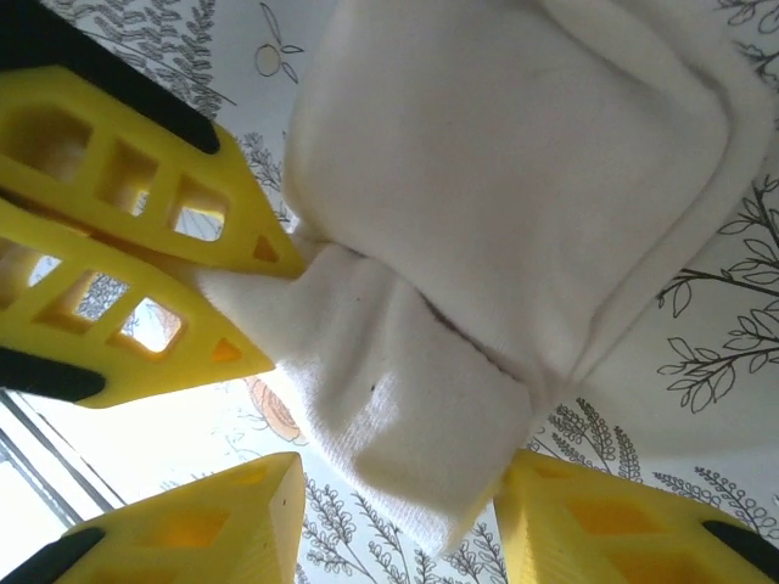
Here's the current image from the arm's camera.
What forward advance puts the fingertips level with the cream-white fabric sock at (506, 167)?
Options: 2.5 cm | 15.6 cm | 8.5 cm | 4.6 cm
2.5 cm
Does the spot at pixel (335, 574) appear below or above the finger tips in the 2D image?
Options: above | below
below
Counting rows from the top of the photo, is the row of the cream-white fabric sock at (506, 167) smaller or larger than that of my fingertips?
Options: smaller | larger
smaller
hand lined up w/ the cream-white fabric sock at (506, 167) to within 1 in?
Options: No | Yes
No
